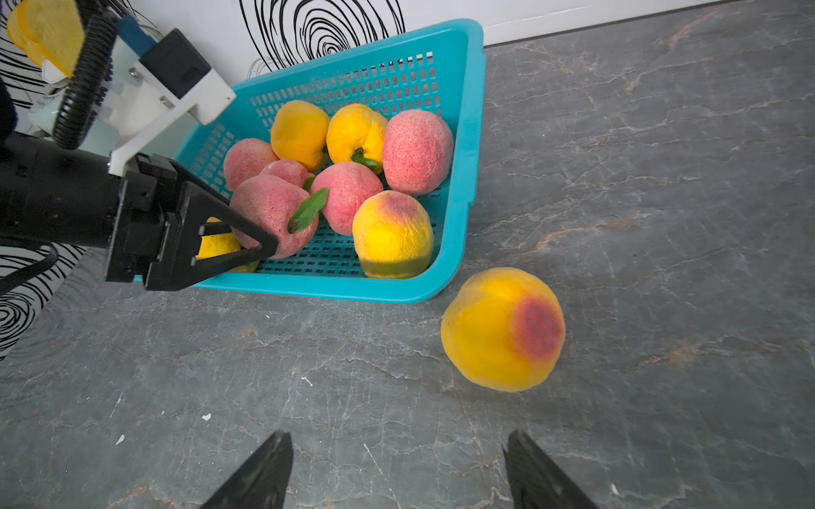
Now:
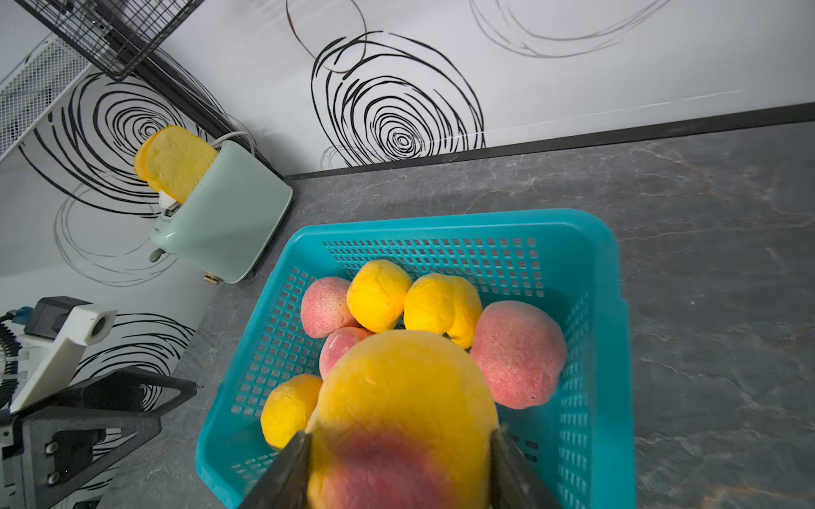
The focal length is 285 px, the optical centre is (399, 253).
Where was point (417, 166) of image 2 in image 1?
hidden
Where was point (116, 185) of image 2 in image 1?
out of view
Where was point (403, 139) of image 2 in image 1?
[332, 50]
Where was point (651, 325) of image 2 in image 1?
[517, 153]
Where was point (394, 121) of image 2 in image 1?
[323, 27]
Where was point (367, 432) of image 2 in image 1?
moved
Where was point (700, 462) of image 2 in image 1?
[538, 224]
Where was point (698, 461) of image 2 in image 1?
[537, 223]
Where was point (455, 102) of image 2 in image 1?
[379, 7]
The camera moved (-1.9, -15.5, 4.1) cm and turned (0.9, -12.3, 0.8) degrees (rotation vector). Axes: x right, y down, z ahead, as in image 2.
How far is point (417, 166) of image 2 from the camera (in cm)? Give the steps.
Same point in image 1: hidden, so can't triangulate
Depth ~ 48.9 cm
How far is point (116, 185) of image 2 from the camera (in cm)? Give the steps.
Same point in image 1: out of view, so can't triangulate
Depth ~ 55.5 cm
